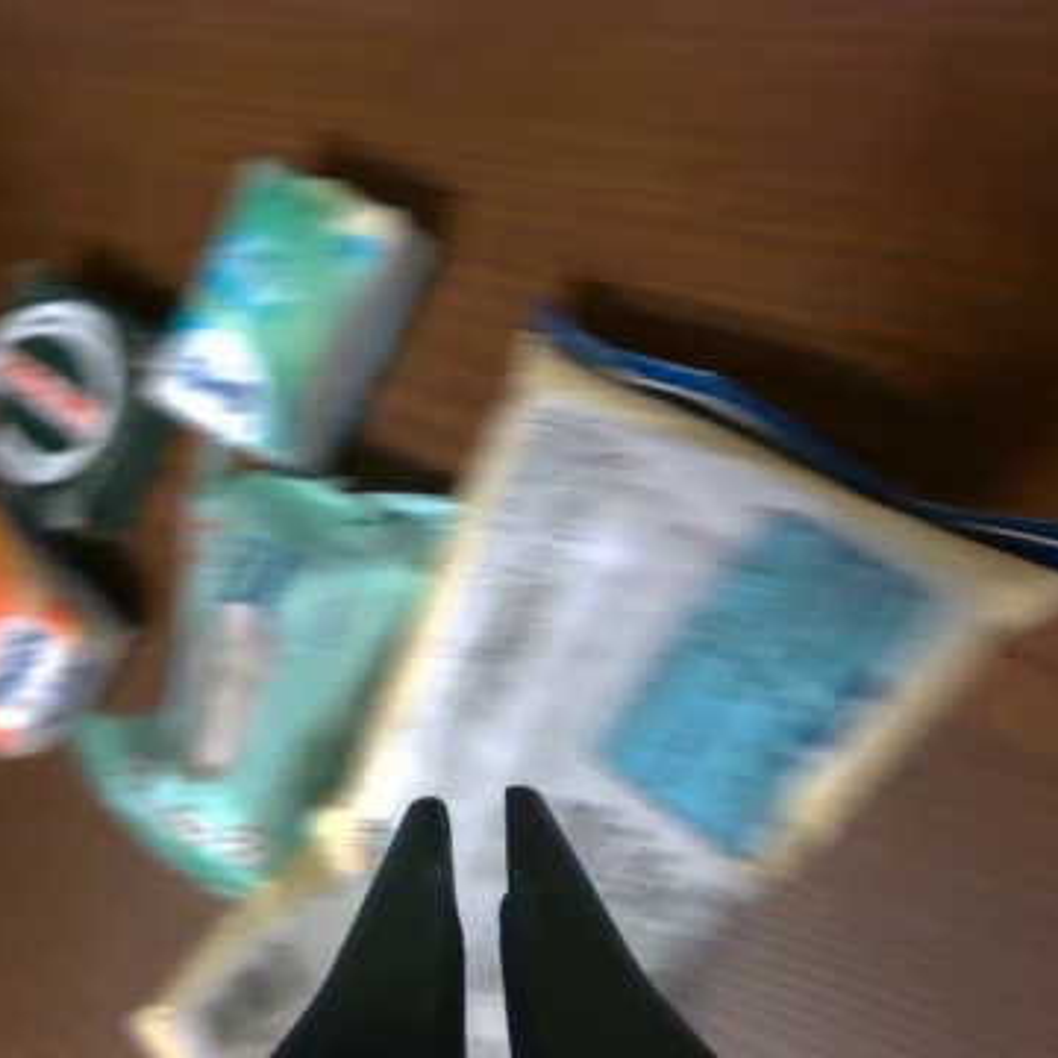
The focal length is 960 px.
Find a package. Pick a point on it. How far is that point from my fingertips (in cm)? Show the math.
Where the fingertips would meet: pixel (447, 875), depth ≈ 9.5 cm
Package: pixel (318, 260), depth ≈ 24.3 cm
Ahead = object depth − fingertip depth = 24.3 − 9.5 = 14.8 cm
Right of the fingertips ≈ -3.3 cm
Down from the fingertips ≈ -10.2 cm
Straight-line distance = √(ahead² + right² + down²) = √(14.8² + (-3.3)² + (-10.2)²) = 18.3 cm
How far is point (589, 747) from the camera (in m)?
0.173
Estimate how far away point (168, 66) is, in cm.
30.8
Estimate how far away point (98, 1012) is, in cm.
29.0
